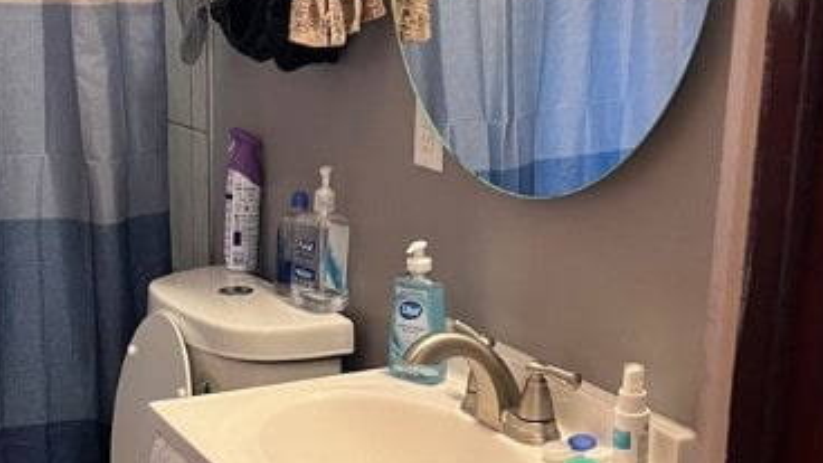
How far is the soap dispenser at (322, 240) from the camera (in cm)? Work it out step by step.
Endpoints: (320, 167), (318, 312)
Actual span ≈ 23.2 cm
Span in pixels = √((320 - 318)² + (312 - 167)²) = 145 px
Focal length ≈ 1270 px
Distance = focal length · actual span / span in pixels = 1270 · 23.2 / 145 = 203.2 cm
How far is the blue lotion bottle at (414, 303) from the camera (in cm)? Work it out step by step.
Endpoints: (420, 239), (415, 382)
Actual span ≈ 19.6 cm
Span in pixels = √((420 - 415)² + (382 - 239)²) = 143 px
Distance = focal length · actual span / span in pixels = 1270 · 19.6 / 143 = 174.1 cm
